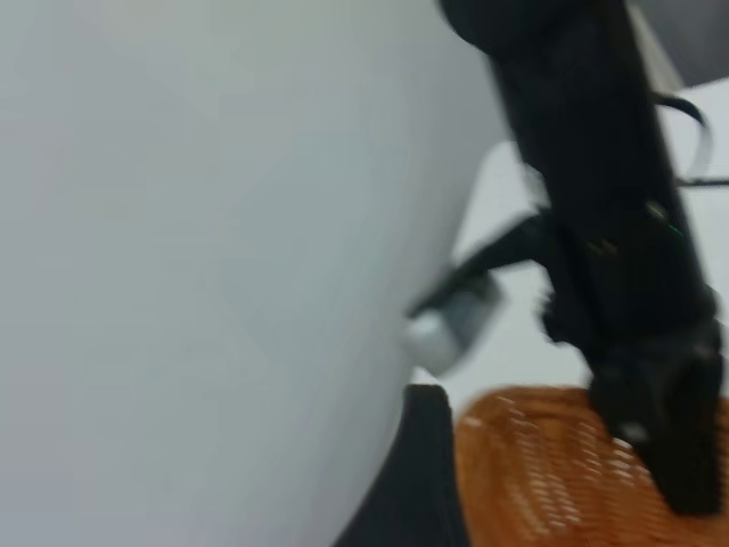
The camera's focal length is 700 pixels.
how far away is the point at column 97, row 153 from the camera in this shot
62.3 cm

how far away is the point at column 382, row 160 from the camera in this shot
92.9 cm

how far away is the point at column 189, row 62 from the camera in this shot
70.8 cm

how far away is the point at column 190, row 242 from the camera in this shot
69.1 cm

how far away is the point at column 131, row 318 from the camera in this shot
63.6 cm

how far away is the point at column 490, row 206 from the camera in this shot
90.2 cm

